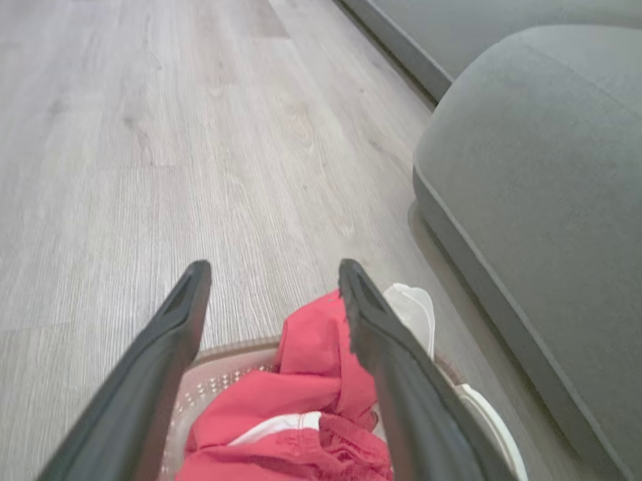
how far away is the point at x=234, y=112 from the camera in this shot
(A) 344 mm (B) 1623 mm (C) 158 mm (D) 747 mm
(D)

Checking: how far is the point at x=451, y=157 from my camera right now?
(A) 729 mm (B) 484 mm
(B)

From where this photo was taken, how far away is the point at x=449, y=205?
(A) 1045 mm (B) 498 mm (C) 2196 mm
(B)

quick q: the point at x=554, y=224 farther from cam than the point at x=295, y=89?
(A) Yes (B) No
(B)

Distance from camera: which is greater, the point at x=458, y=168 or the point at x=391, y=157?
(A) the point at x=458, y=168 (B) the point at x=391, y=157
(B)

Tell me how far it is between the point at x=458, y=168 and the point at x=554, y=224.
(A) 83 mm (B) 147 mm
(B)

